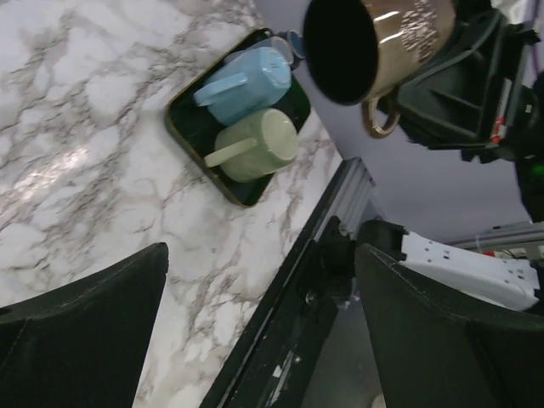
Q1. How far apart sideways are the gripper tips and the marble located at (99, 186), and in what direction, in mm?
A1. 179 millimetres to the left

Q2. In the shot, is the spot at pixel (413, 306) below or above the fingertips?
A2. below

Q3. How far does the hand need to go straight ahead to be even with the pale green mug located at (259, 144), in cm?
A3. 25.3 centimetres

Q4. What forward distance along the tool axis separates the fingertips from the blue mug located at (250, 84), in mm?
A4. 317 millimetres

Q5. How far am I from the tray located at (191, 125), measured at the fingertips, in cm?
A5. 34.7 centimetres

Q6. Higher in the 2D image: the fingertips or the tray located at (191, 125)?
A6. the tray located at (191, 125)

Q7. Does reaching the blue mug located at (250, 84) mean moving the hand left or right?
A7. left

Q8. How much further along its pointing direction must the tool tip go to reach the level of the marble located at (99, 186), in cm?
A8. 16.1 centimetres

